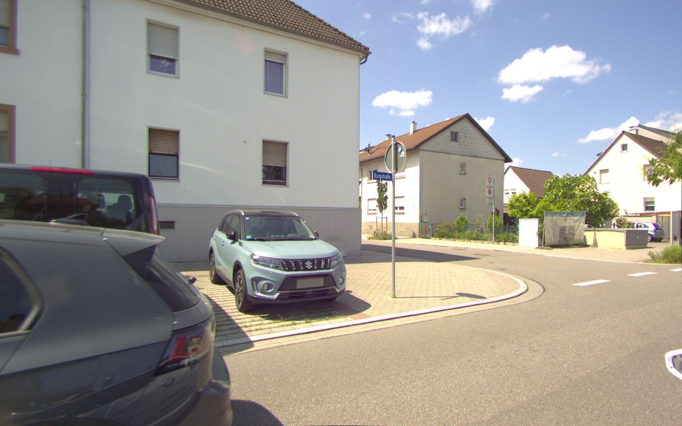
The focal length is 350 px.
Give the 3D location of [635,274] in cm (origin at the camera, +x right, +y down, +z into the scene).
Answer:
(808, 159, 969)

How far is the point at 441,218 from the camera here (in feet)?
97.4

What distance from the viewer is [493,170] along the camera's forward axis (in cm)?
3272

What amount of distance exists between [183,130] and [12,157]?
410cm

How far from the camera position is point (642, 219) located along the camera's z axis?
2642 cm

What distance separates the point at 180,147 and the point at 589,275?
1230 centimetres

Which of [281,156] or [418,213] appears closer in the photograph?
[281,156]

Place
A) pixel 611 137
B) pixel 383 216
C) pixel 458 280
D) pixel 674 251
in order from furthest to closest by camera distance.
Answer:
pixel 611 137, pixel 383 216, pixel 674 251, pixel 458 280

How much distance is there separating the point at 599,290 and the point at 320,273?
6.41 meters

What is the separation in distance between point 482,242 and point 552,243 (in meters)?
3.80

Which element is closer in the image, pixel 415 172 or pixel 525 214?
pixel 525 214

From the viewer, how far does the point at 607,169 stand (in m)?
35.7

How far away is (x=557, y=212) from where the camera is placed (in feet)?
64.1

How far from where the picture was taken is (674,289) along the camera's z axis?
25.3ft

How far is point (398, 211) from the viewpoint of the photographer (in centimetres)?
3063

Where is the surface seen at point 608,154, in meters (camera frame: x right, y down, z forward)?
(26.96, -5.92, 35.58)

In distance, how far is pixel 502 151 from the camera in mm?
32697

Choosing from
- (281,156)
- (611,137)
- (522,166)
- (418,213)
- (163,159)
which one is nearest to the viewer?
(163,159)

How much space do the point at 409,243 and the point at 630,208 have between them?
88.4 feet

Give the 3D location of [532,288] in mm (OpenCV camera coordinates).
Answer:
(4301, 1594, 7968)

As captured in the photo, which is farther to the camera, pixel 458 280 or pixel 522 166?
pixel 522 166

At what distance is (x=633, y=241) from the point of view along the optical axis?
1995cm

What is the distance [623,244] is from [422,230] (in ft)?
41.3
